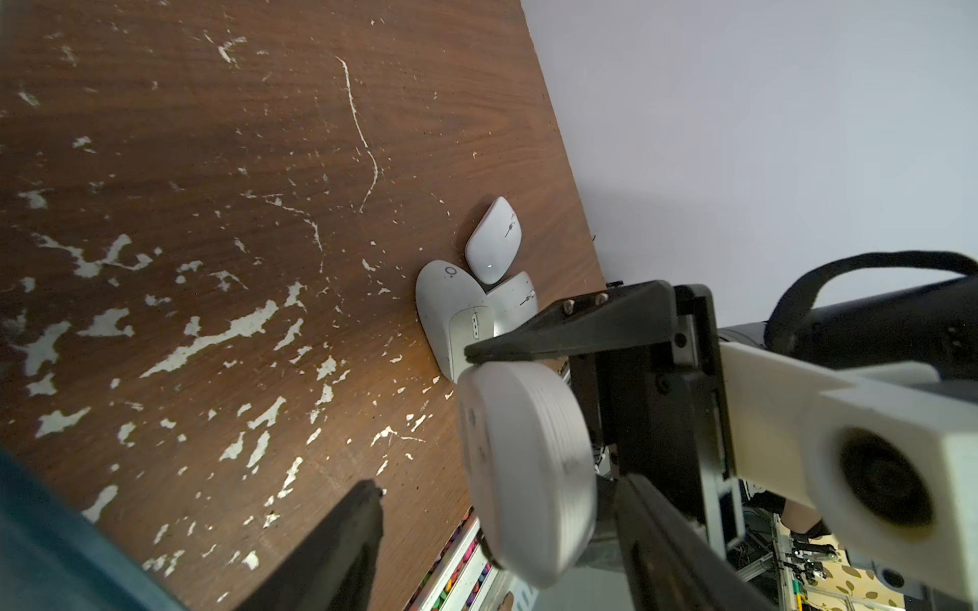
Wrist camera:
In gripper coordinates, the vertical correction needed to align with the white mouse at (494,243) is 2.6cm down.
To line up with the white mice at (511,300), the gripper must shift right.
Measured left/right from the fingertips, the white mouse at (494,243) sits 0.3cm right.
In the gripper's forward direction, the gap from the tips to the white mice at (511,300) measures 27.7cm.
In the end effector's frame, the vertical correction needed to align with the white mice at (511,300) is 8.2cm down.
